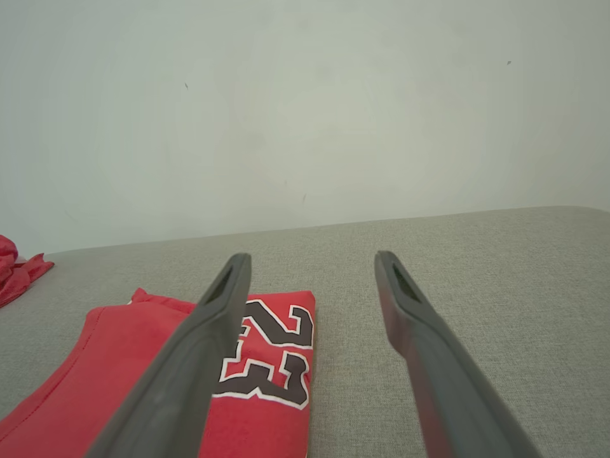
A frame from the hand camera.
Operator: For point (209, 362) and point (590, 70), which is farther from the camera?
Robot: point (590, 70)
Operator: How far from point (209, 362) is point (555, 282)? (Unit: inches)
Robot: 12.7
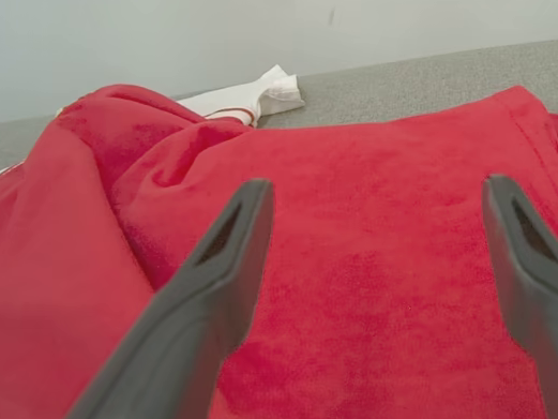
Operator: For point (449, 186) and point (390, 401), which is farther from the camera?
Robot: point (449, 186)
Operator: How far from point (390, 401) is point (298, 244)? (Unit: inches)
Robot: 2.8
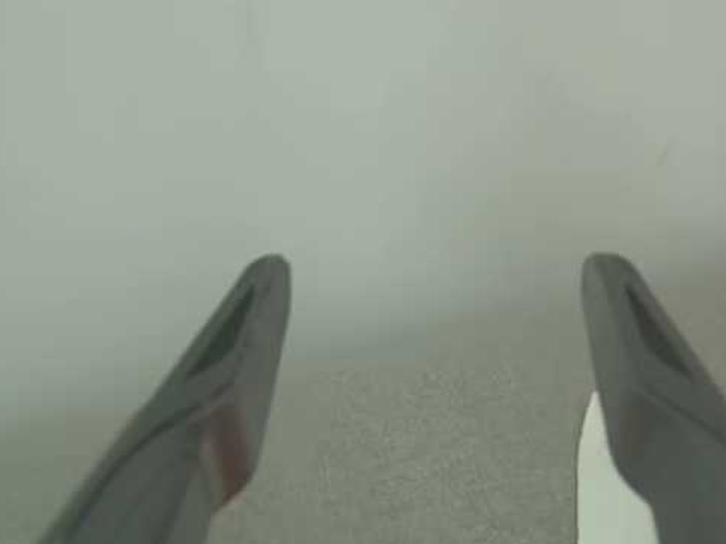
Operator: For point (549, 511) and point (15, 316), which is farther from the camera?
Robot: point (15, 316)
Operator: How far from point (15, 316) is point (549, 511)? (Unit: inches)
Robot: 14.0
